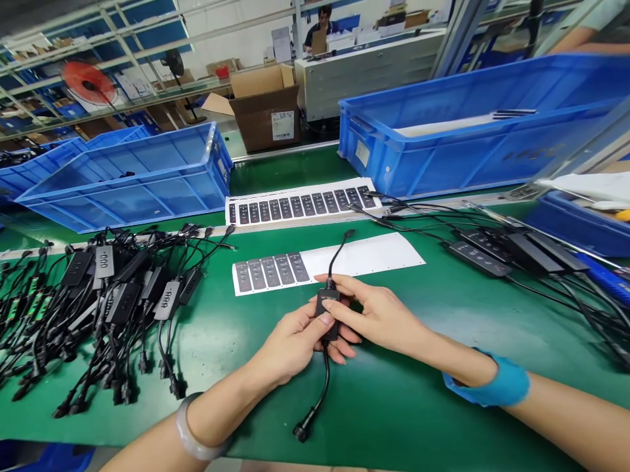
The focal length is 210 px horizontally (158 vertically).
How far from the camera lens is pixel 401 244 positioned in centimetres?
39.8

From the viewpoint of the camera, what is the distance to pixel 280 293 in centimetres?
33.4

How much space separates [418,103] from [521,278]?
57.6 centimetres

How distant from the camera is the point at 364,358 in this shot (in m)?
0.281

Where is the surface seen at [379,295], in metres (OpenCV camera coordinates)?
(0.063, 0.083, 0.241)

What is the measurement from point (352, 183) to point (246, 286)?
0.374 meters

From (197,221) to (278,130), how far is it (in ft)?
1.625

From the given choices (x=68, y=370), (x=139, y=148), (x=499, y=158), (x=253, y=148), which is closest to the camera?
(x=68, y=370)

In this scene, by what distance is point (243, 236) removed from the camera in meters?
0.421

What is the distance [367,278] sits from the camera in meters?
0.361

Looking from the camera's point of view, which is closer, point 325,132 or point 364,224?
point 364,224

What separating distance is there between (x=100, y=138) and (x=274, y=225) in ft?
5.413

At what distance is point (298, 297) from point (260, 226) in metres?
0.211

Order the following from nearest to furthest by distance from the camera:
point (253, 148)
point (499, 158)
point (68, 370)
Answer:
point (68, 370) < point (499, 158) < point (253, 148)

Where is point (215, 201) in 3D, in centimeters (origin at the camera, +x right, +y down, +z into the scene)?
(-24.7, -11.5, 47.5)

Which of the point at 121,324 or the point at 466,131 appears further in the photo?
the point at 466,131

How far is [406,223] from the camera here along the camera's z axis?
43.8 centimetres

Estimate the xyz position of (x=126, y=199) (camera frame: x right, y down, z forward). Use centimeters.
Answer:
(-45.0, -12.0, 40.4)

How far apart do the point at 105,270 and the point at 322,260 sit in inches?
14.43

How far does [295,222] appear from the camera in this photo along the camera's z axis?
0.447 meters

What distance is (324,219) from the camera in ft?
1.479

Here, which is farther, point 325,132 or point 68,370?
point 325,132

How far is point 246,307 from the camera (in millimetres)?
316
